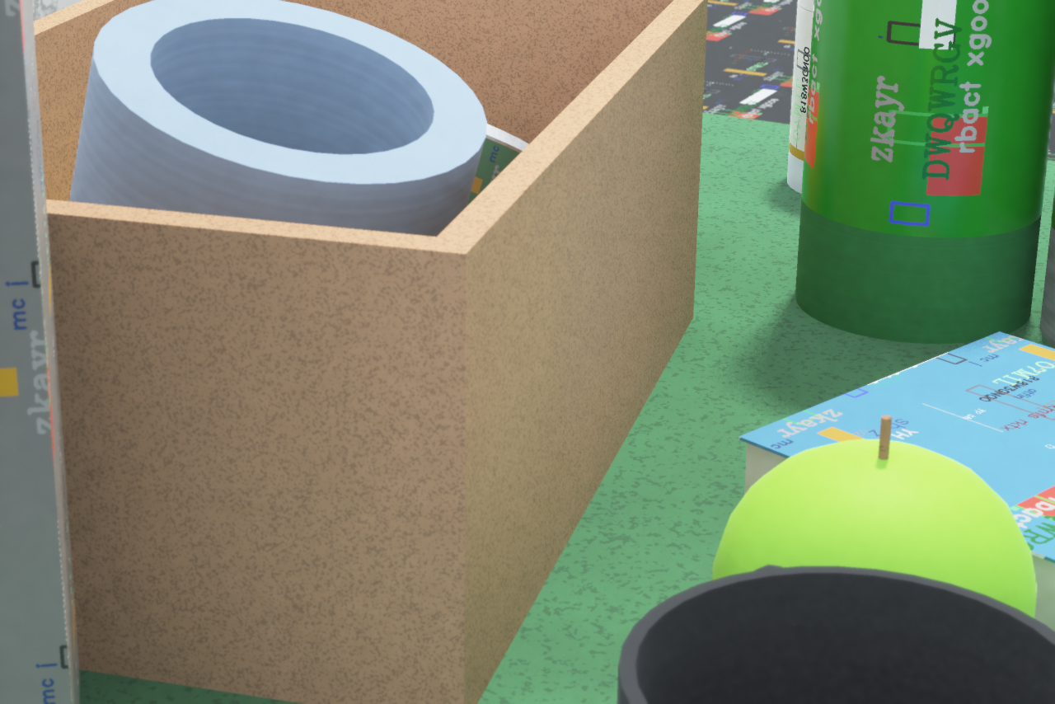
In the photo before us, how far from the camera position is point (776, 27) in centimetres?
415.3

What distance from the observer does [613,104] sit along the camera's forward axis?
595 millimetres

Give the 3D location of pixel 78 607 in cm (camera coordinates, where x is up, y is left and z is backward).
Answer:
(-6.3, 11.2, -52.0)

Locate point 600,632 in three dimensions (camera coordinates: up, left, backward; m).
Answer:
(-0.074, -0.019, -0.548)

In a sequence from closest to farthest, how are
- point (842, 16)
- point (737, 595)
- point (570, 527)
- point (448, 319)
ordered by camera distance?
1. point (737, 595)
2. point (448, 319)
3. point (570, 527)
4. point (842, 16)

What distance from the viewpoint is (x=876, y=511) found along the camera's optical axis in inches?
18.37

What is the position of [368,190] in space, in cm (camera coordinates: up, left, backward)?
(4.0, 3.9, -51.7)

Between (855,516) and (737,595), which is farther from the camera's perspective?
(855,516)

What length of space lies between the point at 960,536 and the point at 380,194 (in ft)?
0.54

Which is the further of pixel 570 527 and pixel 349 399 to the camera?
pixel 570 527

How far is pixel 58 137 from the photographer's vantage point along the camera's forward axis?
26.72 inches

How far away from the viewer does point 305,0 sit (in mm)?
759

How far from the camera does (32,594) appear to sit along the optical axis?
43.5 centimetres

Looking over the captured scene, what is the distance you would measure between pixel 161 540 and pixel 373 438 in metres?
0.06

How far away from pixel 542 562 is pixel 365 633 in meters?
0.08

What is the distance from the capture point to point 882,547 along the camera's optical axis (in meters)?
0.46

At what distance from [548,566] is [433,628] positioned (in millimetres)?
86

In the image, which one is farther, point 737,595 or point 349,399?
point 349,399

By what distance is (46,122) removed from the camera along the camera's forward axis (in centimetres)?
67.0

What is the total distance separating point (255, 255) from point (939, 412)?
0.791 ft

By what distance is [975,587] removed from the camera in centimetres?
46.3

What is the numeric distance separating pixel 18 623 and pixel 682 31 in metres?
0.34

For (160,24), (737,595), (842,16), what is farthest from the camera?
(842,16)
